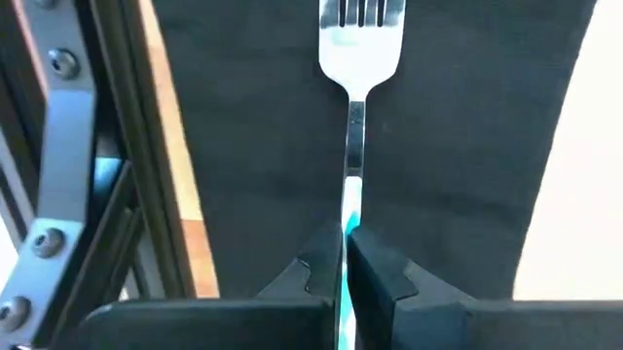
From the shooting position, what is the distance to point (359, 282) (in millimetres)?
81

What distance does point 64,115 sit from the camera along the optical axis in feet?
0.334

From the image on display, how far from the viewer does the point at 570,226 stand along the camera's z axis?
0.115 meters

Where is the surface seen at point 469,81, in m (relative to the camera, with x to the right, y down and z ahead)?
(0.051, -0.032, 0.103)

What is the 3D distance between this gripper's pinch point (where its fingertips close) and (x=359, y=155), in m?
0.030

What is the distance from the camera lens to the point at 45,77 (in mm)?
102

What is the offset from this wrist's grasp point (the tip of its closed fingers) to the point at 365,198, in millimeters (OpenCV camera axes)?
(11, -11, 19)

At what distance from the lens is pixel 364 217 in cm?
13.1

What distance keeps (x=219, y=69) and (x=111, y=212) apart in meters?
0.065

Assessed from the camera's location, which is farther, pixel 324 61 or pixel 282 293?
pixel 324 61

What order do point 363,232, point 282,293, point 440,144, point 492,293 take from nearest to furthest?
point 282,293 → point 363,232 → point 440,144 → point 492,293

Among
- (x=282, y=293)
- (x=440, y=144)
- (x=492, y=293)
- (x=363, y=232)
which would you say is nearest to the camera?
(x=282, y=293)

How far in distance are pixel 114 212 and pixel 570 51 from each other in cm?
15.8

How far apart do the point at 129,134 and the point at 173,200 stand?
0.038 meters

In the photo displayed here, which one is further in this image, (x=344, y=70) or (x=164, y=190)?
(x=164, y=190)

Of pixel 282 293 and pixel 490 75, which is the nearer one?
pixel 282 293

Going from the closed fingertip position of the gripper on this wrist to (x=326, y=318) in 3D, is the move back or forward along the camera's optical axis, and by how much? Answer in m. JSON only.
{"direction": "back", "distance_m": 0.075}

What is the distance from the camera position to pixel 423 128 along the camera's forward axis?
112 mm

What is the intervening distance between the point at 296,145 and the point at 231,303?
9.4 centimetres

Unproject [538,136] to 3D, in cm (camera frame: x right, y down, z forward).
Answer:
(7.6, -1.4, 10.5)

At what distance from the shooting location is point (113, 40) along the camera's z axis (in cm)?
10.9

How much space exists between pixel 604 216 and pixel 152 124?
0.174 meters

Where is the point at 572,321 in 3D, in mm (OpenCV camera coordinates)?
(29, 16, 35)

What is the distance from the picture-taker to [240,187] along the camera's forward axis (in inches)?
5.48

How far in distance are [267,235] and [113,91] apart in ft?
0.274

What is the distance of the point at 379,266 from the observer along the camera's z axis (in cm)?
7.1

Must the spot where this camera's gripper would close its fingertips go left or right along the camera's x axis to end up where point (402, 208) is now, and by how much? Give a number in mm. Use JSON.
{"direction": "right", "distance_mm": 25}
